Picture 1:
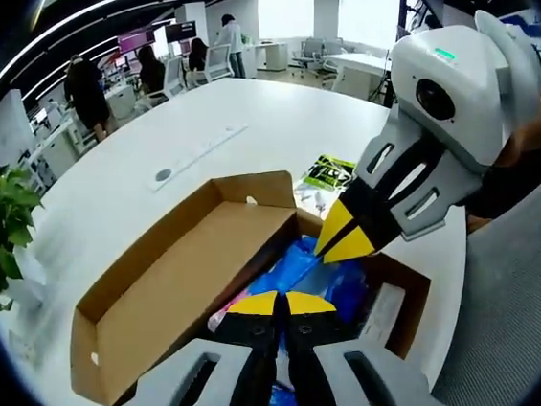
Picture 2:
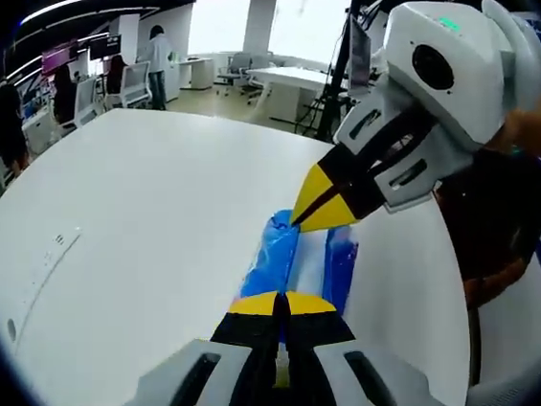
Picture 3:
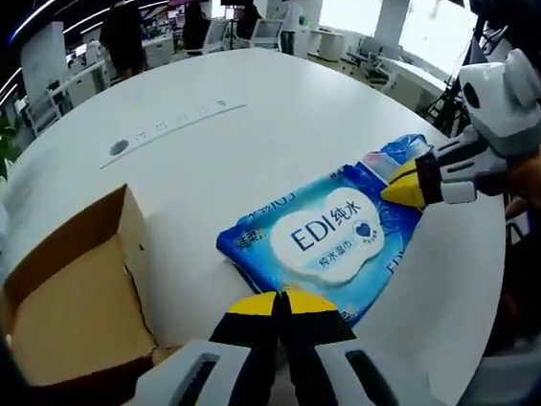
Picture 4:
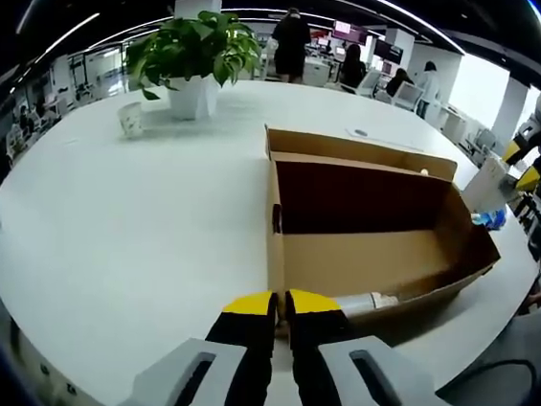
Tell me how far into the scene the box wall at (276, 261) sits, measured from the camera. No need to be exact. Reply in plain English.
Looks like 5 inches.

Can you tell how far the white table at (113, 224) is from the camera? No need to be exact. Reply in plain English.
I'd say 9 inches.

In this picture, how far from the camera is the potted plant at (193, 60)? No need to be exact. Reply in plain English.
Around 14 inches.

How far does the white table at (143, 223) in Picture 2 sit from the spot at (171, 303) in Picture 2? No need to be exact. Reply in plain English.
Estimated: 5 inches.

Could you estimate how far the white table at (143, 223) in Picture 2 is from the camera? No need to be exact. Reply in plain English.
9 inches.

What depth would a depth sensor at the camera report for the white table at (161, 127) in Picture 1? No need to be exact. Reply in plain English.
Looks like 23 inches.

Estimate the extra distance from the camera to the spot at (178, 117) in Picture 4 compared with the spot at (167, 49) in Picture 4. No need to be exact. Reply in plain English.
Just about 8 inches.

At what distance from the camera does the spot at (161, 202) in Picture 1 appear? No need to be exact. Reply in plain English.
Somewhere near 14 inches.

